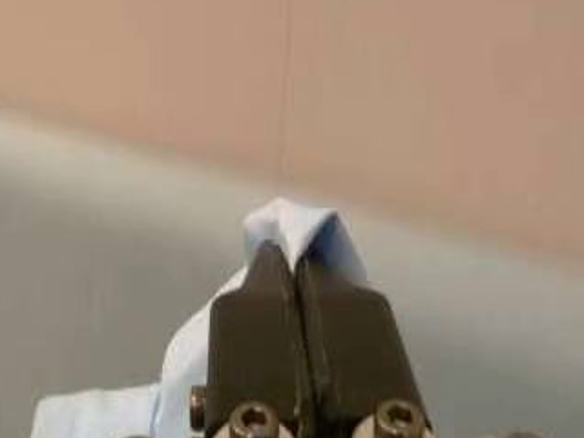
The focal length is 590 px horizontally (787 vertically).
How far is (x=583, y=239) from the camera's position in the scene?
0.507m

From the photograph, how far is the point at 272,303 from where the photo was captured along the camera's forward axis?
0.394ft

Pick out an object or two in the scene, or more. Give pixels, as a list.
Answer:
- light blue garment [281, 229]

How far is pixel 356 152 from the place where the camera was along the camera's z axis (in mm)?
578

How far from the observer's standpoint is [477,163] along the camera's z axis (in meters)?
0.534

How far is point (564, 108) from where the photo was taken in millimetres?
502

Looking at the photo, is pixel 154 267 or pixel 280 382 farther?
pixel 154 267

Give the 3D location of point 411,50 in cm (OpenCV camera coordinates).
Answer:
(10.3, -11.0, 54.5)

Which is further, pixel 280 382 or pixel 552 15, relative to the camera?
pixel 552 15

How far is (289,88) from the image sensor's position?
1.963 ft

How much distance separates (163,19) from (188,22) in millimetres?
33

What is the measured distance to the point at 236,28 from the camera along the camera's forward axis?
24.17 inches

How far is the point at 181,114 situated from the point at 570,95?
376mm

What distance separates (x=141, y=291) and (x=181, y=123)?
0.549 ft

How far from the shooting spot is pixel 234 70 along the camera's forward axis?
621mm

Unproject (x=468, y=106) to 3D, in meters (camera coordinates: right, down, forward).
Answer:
(0.148, -0.071, 0.531)

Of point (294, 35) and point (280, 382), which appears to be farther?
point (294, 35)

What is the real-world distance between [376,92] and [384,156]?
0.145 feet
